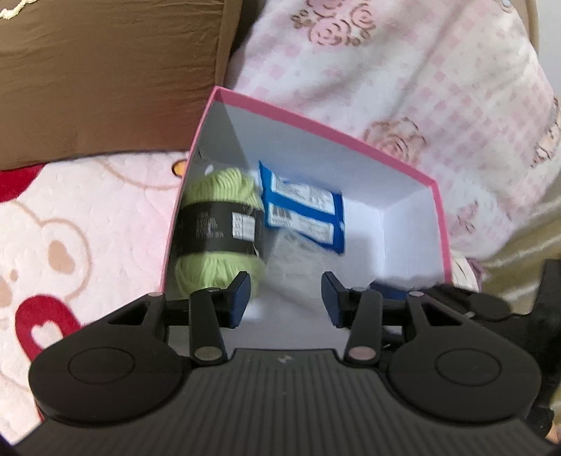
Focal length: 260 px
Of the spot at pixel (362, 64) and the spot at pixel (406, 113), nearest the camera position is the spot at pixel (362, 64).
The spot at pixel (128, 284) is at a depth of 0.207 meters.
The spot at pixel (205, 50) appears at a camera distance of 0.185 meters.
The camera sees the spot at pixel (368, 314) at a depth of 0.080 meters.
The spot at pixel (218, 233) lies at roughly 0.191 meters from the camera.
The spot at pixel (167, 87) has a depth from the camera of 0.190 meters.
